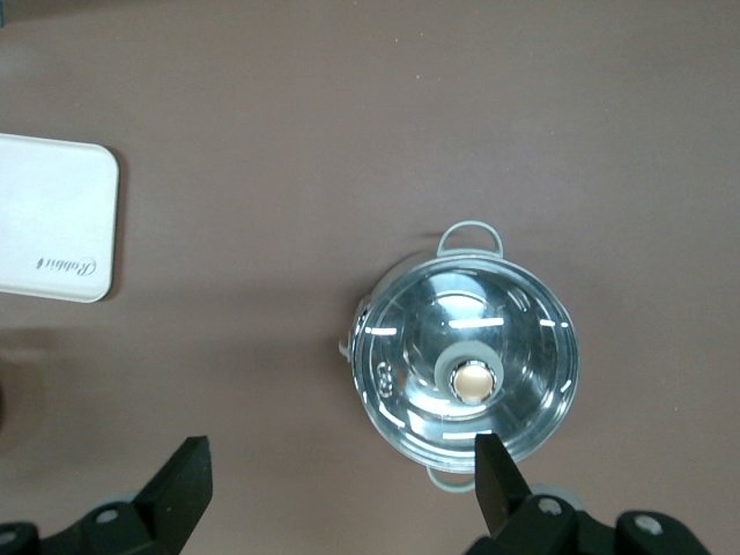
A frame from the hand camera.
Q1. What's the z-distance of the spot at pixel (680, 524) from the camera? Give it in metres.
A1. 0.096 metres

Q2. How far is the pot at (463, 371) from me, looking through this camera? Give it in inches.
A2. 17.0 inches

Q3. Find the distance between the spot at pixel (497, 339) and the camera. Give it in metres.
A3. 0.557 metres

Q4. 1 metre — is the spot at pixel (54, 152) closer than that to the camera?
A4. yep

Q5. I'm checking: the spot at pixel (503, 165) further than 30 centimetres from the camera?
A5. yep

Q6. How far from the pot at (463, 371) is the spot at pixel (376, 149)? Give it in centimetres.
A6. 32.0 centimetres

